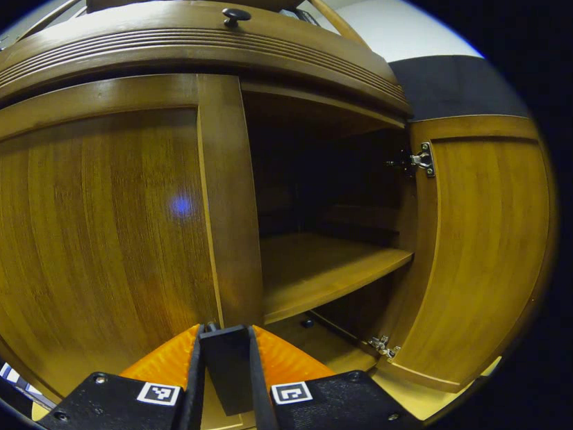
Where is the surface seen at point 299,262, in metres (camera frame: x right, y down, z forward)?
(0.019, 0.073, 0.303)

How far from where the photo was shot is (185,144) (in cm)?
11.2

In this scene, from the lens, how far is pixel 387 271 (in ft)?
0.875

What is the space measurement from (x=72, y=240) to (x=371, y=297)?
0.446m

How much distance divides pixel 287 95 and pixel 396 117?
17.5 cm

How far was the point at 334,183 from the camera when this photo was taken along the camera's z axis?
0.419 metres

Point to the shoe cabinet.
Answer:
[171,48]

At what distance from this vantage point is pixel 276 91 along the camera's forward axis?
0.153 m

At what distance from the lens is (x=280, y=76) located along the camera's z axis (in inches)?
5.78

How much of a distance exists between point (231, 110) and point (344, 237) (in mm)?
350

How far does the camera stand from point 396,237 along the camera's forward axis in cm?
32.1

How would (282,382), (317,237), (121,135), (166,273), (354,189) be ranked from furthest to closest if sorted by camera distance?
(317,237), (354,189), (166,273), (121,135), (282,382)

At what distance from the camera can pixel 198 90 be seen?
0.363 feet

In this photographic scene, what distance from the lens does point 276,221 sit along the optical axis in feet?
1.635

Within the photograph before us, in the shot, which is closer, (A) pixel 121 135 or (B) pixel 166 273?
(A) pixel 121 135

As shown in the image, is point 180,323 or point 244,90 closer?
point 180,323

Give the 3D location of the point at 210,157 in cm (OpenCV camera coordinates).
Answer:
(-4.3, -3.9, 11.9)
